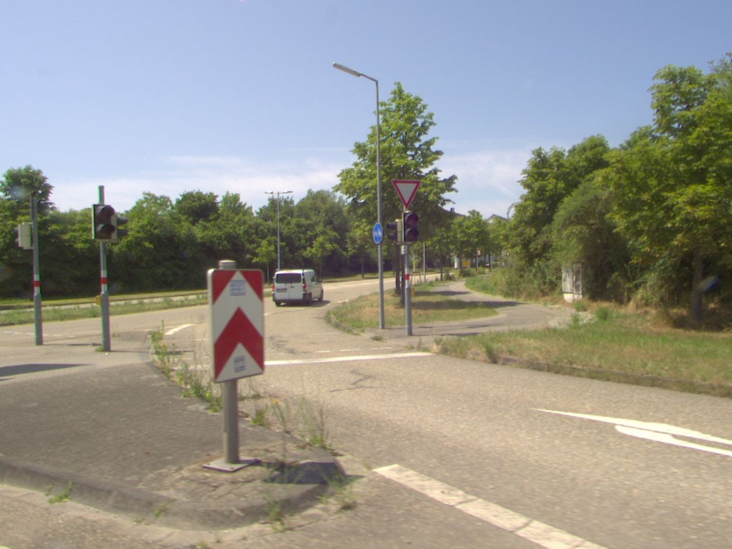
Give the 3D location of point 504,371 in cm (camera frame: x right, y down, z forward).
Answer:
(230, 155, 972)

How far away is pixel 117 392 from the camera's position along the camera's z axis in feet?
24.8

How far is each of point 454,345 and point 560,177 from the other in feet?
59.5

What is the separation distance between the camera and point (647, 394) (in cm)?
761

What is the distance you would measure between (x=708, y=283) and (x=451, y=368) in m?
11.8

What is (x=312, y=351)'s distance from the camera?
12893mm

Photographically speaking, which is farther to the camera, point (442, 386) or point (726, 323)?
point (726, 323)

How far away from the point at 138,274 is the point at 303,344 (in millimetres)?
50269

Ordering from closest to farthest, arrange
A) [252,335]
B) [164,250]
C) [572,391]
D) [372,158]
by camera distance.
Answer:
[252,335]
[572,391]
[372,158]
[164,250]

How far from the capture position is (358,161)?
25.6 metres

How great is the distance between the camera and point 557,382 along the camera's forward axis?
8.74 m

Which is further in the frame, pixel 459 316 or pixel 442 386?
pixel 459 316

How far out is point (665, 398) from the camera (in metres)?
7.40

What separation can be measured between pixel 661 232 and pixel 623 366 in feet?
28.9

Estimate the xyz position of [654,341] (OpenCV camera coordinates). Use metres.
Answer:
(5.87, 1.30, 11.83)

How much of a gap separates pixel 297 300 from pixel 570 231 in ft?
49.9

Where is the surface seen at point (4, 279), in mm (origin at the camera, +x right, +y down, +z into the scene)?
(-29860, 407, 49852)

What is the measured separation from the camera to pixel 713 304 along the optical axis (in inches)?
657

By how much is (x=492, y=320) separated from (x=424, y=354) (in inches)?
281

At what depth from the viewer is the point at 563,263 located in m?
25.9

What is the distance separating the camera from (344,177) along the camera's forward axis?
2635cm

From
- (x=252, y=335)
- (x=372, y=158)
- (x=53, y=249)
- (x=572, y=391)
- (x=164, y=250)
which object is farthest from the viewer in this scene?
(x=164, y=250)

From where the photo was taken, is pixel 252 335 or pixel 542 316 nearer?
pixel 252 335
